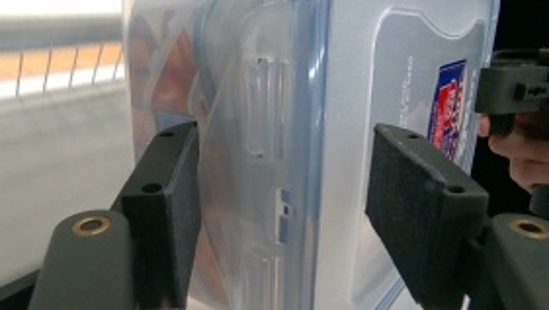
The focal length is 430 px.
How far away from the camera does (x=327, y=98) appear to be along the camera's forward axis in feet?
0.355

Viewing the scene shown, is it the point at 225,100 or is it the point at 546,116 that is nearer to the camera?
the point at 225,100

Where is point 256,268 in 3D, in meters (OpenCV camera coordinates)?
(-0.005, 0.034, 0.126)

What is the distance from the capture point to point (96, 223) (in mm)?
76

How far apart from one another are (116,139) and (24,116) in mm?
77

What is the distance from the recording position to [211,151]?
0.128 metres

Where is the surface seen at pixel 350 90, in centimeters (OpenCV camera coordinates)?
(2.2, -1.9, 12.5)

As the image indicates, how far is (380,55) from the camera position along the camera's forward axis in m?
0.145

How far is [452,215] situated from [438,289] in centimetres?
1.7

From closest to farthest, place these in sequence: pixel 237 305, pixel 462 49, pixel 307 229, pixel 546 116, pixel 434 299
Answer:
pixel 434 299, pixel 307 229, pixel 237 305, pixel 462 49, pixel 546 116

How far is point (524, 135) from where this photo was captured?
0.937 ft

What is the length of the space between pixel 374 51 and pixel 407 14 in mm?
34

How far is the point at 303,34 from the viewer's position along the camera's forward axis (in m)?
0.097

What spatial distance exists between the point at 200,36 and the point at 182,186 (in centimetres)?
4.9

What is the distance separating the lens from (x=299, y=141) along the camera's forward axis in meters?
0.102

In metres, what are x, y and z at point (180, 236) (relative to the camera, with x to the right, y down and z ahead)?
(-0.020, 0.018, 0.089)

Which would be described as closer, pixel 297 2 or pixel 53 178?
pixel 297 2

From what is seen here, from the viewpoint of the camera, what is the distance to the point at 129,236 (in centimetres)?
7.4

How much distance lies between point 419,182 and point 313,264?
0.134 ft

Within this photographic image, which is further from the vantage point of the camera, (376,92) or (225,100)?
(376,92)

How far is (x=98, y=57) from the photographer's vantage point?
448 millimetres

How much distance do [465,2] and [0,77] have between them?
1.173ft

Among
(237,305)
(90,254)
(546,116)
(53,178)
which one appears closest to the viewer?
(90,254)
